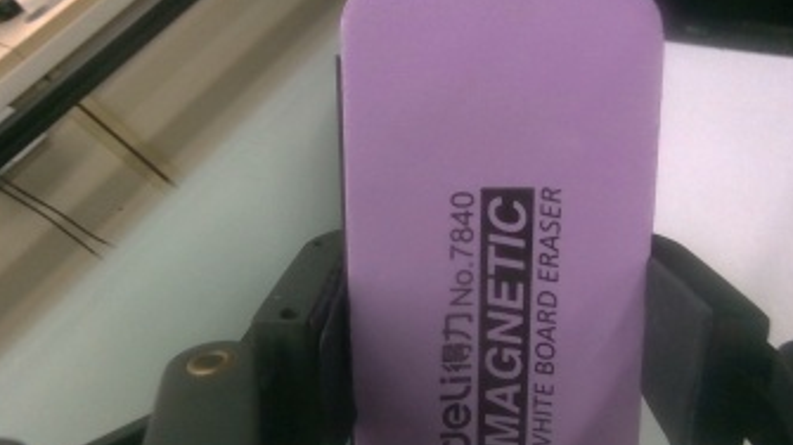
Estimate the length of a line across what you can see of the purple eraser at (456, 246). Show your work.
Real span ≈ 4.9 cm
Endpoints: (349, 246), (649, 246)
Span in pixels = 649 − 349 = 300 px
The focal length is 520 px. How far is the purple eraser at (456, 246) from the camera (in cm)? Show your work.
Depth = focal length × real span / span in pixels = 520 × 4.9 / 300 = 8.5 cm
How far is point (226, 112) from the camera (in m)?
1.43
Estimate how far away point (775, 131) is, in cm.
36.9
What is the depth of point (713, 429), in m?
0.07
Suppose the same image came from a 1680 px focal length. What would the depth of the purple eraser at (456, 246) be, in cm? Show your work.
Depth = focal length × real span / span in pixels = 1680 × 4.9 / 300 = 27.4 cm
